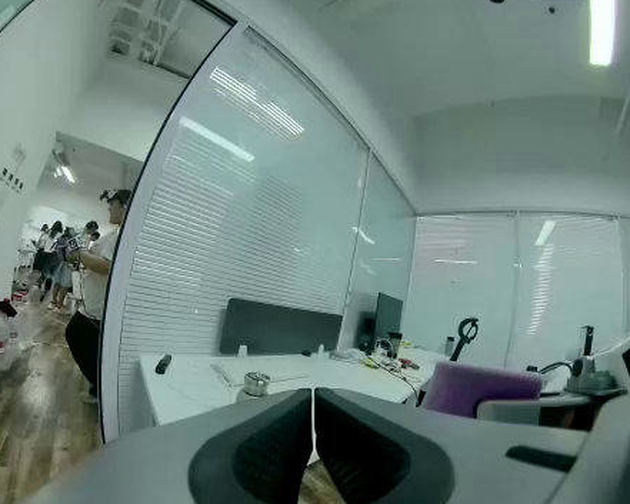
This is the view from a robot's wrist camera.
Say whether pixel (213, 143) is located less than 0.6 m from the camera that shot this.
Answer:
No.
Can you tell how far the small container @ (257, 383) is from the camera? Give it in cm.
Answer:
36.5 cm.
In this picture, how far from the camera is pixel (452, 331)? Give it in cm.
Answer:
193.8 cm.
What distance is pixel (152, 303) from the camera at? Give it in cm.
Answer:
62.3 cm.
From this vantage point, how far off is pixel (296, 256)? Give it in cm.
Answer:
113.8 cm.
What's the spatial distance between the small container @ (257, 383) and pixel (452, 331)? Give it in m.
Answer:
2.284 m.
